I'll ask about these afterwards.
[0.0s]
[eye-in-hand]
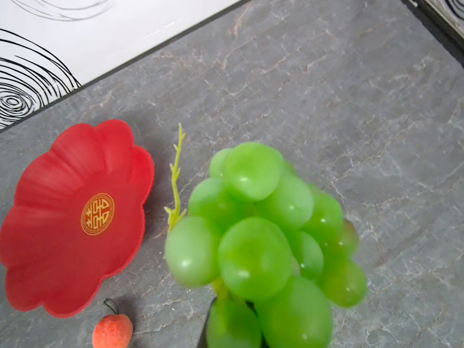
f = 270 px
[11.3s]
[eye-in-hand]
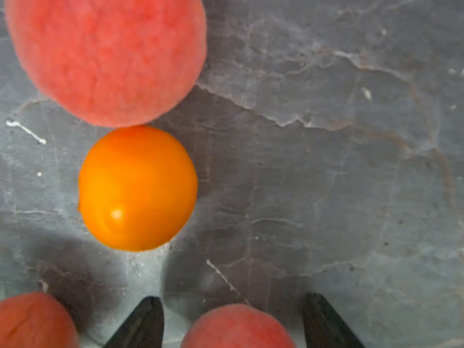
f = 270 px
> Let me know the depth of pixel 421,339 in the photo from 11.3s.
About 10.0 centimeters
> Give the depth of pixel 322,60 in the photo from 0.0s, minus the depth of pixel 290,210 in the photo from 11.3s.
28.4 centimeters
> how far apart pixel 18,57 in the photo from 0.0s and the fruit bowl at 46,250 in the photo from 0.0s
About 35.1 centimeters
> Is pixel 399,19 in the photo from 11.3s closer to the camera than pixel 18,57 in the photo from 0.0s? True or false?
True
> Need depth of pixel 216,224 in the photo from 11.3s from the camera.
About 9.6 centimeters
